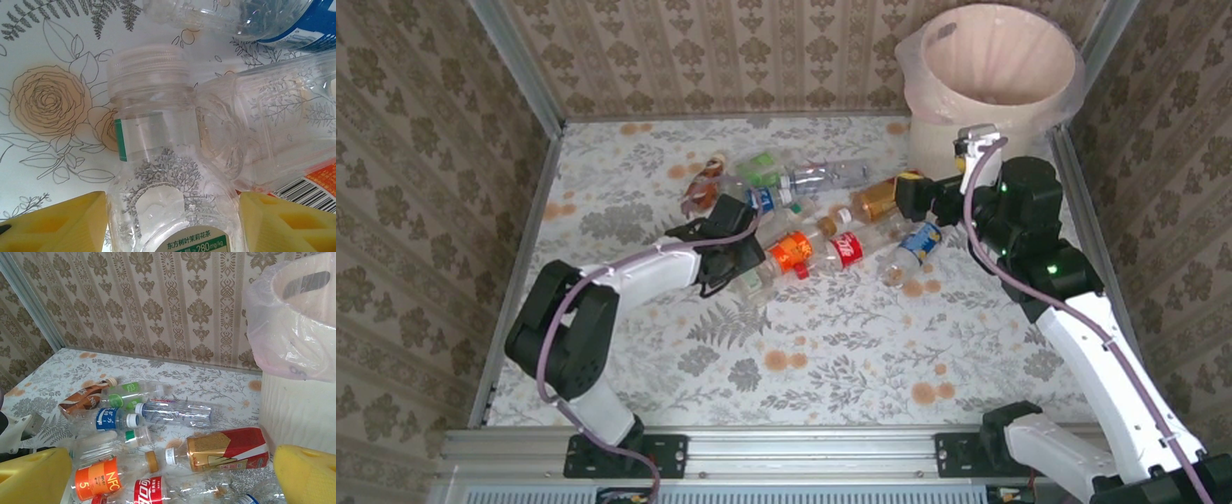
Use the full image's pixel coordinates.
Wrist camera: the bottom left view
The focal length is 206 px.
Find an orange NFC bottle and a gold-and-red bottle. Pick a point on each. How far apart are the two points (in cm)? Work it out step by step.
Orange NFC bottle: pixel (100, 477), depth ≈ 36.3 cm
Gold-and-red bottle: pixel (228, 449), depth ≈ 35.5 cm
Offset across the image ≈ 23.3 cm
Depth offset = 36.3 − 35.5 = 0.8 cm
Distance = √(offset across the image² + depth offset²) = √(23.3² + 0.8²) = 23.3 cm
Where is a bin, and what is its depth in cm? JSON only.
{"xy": [299, 410], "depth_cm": 26.5}
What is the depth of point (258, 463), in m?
0.361
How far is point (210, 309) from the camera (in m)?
0.524
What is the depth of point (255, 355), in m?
0.291
